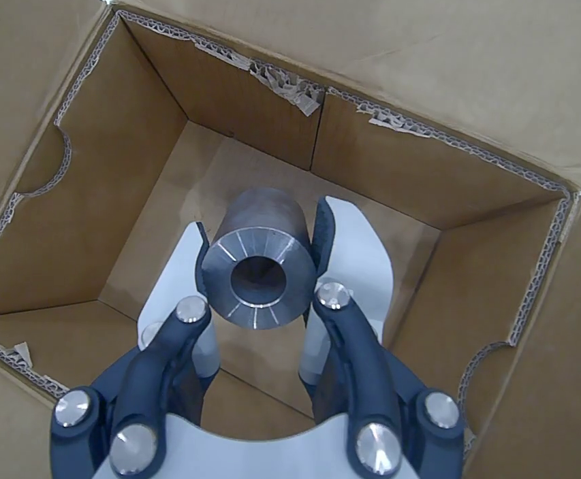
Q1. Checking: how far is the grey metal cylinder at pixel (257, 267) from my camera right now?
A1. 11.2 cm

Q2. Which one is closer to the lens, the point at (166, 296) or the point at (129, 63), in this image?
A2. The point at (166, 296)

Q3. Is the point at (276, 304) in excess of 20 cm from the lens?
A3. No

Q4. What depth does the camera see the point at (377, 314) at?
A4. 9.2 cm

